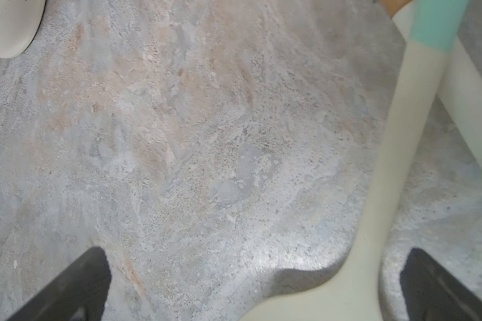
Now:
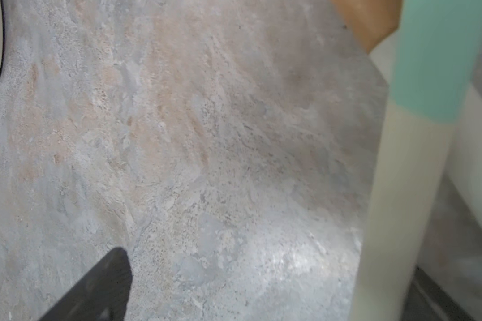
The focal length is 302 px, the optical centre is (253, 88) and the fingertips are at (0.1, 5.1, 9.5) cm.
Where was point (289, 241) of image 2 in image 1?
[317, 158]
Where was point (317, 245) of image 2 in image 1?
[340, 158]
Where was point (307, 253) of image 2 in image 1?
[331, 165]
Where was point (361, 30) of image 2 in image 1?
out of view
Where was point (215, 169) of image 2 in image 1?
[259, 108]
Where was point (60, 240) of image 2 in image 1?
[90, 182]
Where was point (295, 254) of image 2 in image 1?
[322, 167]
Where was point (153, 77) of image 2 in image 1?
[208, 36]
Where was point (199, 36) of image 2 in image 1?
[255, 4]
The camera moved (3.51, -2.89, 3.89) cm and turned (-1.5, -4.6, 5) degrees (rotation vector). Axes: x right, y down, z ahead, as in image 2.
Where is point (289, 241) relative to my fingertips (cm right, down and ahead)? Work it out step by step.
In image 1: (317, 158)
Lens distortion: small
With the camera's turn undone = (317, 158) rotated by (1.5, 4.6, -5) degrees = (348, 144)
Shift in y = 144 - 241 = -97 px
Pixels from centre = 144 - 88 = 56 px
Depth = (focal length · move down - pixels from centre · move ahead) / shift = (302 · (-2.89) - 56 · 3.89) / (-97) = (-872.78 - 217.84) / (-97) = -1090.62 / (-97) = 11.2 cm
Right of the camera ≈ 1.4 cm
Down from the camera ≈ 5.3 cm
From the fingertips = (right, down, depth) - fingertips = (1.4, 5.3, 11.2) - (0.1, 5.1, 9.5) = (1.3, 0.2, 1.7) cm
Between the fingers? maybe
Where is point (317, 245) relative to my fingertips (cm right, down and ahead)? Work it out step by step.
In image 1: (340, 158)
Lens distortion: small
With the camera's turn undone = (340, 158) rotated by (1.5, 4.6, -5) degrees = (372, 142)
Shift in y = 142 - 245 = -103 px
Pixels from centre = 142 - 88 = 54 px
Depth = (focal length · move down - pixels from centre · move ahead) / shift = (302 · (-2.89) - 54 · 3.89) / (-103) = (-872.78 - 210.06) / (-103) = -1082.84 / (-103) = 10.5 cm
Right of the camera ≈ 2.3 cm
Down from the camera ≈ 5.1 cm
From the fingertips = (right, down, depth) - fingertips = (2.3, 5.1, 10.5) - (0.1, 5.1, 9.5) = (2.2, 0.0, 1.0) cm
Between the fingers? maybe
